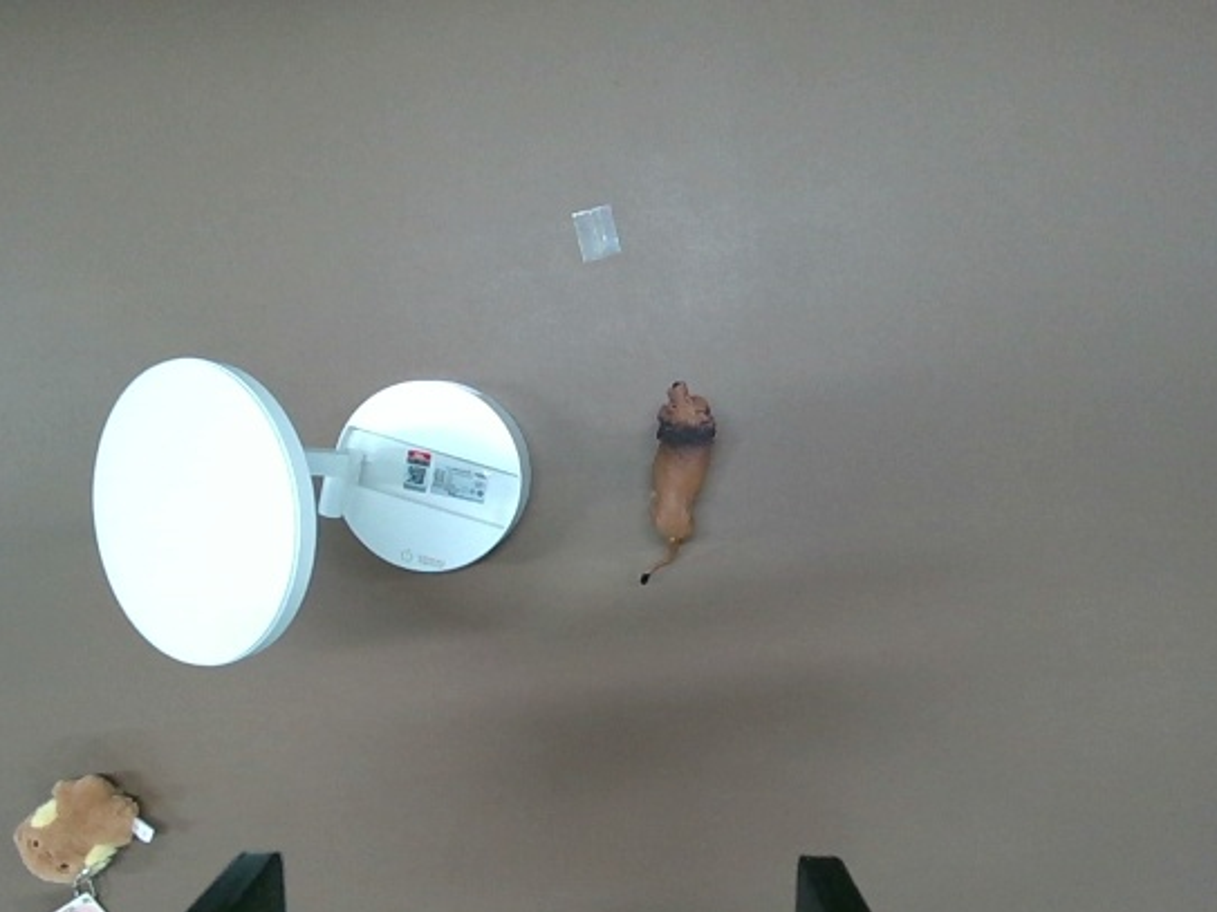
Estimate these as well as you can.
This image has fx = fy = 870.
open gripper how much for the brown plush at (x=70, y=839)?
78mm.
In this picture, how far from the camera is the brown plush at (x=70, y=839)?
581mm.
